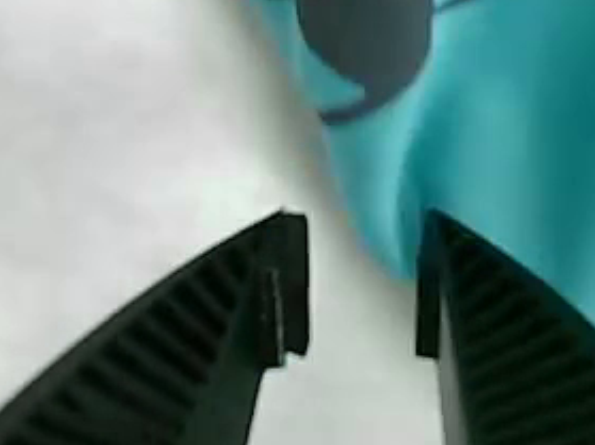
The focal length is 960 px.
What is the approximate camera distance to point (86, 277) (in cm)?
18.8

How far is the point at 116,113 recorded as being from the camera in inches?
6.67

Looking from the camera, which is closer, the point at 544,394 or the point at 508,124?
the point at 544,394

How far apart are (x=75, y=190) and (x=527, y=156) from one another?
8.1cm

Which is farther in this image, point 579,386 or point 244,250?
point 244,250

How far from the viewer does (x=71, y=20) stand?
0.160m

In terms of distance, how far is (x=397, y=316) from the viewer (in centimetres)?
18.9

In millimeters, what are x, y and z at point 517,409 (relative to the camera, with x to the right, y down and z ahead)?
(21, 18, 94)

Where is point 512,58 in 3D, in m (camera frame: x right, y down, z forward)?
(0.036, -0.028, 0.160)

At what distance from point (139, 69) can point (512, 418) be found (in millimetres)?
96

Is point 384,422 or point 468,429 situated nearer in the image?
point 468,429

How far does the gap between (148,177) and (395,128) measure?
4.9cm

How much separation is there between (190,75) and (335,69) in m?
0.030

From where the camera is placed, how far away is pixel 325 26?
0.474ft

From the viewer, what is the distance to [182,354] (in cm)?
10.4

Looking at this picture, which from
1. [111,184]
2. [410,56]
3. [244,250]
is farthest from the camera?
[111,184]

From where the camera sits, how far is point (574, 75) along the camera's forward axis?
15.9cm

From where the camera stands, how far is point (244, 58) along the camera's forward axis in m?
0.162

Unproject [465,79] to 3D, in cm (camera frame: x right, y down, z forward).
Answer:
(2.9, -2.4, 16.0)

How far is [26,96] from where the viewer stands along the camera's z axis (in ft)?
0.553

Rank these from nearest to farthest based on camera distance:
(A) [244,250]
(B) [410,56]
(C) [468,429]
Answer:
(C) [468,429] < (A) [244,250] < (B) [410,56]

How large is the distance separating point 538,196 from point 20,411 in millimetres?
100

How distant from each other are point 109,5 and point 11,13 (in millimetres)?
16
